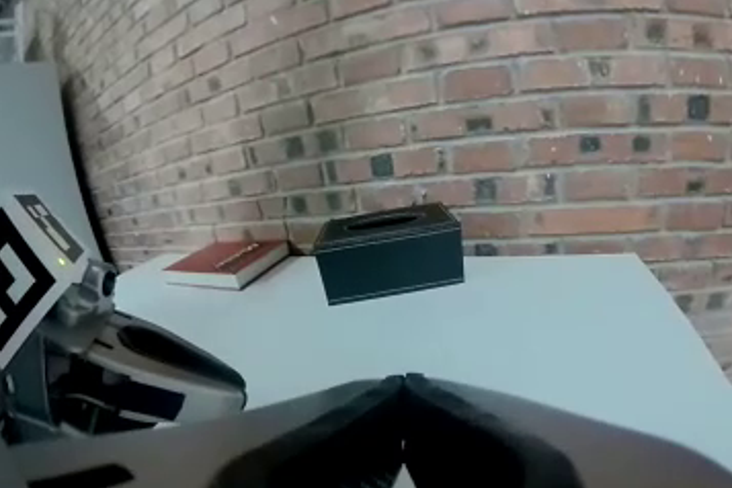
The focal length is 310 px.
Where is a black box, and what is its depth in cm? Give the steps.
Pixel: (394, 251)
Endpoints: (318, 264), (461, 240)
Size in pixels = √((461 − 318)² + (264 − 240)²) = 145 px
Actual size ≈ 19.6 cm
Depth = focal length × actual size / size in pixels = 310 × 19.6 / 145 = 41.9 cm
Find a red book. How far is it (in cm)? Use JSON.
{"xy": [226, 267], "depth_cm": 53.2}
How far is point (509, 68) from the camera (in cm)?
43.0
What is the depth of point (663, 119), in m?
0.385
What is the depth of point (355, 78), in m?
0.496
